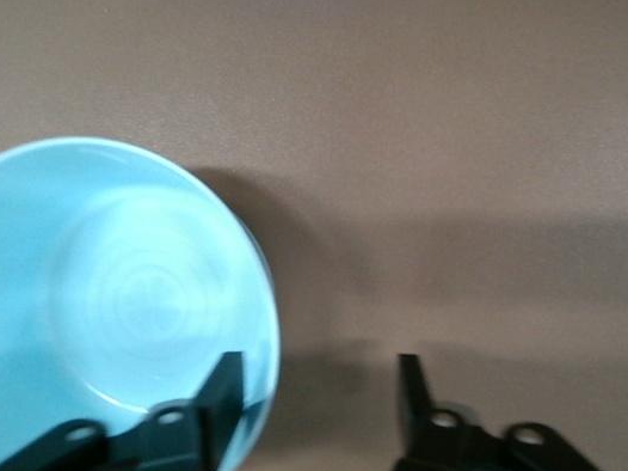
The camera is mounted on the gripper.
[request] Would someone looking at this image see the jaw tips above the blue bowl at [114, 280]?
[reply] No.
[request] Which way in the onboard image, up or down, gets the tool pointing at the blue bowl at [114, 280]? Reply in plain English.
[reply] For pointing at the blue bowl at [114, 280], the required shift in the wrist image is up.
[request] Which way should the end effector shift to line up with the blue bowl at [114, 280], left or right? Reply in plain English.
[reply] The blue bowl at [114, 280] lies to the gripper's left.
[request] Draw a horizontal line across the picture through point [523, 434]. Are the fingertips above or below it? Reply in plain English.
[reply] The fingertips appear above point [523, 434] in the picture.
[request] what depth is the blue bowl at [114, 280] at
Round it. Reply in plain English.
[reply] The camera is separated from the blue bowl at [114, 280] by 18 cm.
